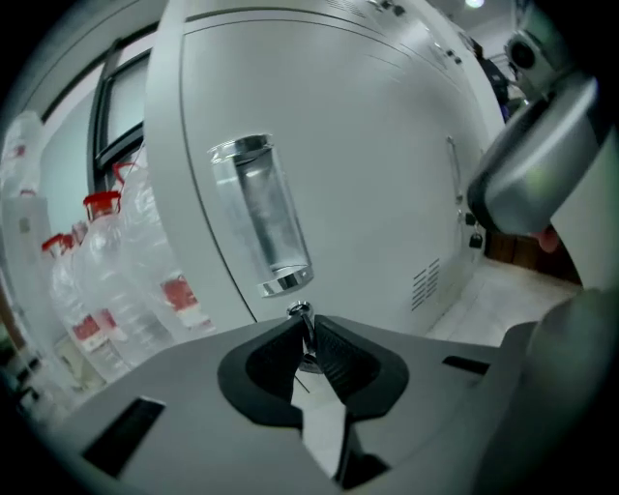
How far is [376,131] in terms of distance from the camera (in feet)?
0.36

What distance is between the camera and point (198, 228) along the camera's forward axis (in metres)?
0.09

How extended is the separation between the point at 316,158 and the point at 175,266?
0.978ft

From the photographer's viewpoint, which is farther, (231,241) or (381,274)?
(381,274)

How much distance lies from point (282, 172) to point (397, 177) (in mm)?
109

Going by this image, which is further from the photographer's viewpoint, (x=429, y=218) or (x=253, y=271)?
(x=429, y=218)

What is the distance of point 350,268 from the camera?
0.422 ft

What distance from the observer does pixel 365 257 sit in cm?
13.0

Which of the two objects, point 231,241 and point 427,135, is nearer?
point 231,241

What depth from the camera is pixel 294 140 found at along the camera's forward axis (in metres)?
0.10

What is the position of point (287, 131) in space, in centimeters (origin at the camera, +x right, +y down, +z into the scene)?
(-1.7, -9.0, 9.6)

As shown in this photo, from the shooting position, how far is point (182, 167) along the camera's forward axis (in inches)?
3.11

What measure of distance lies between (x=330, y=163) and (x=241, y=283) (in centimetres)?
12.0

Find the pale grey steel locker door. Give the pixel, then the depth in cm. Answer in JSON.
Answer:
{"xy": [388, 165], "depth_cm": 11.9}

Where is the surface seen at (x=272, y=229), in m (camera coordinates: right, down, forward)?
(-0.027, -0.013, 0.107)

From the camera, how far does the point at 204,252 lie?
9.8 centimetres

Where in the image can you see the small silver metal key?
[303,315]

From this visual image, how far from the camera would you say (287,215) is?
0.11 m

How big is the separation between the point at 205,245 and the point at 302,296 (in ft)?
0.29
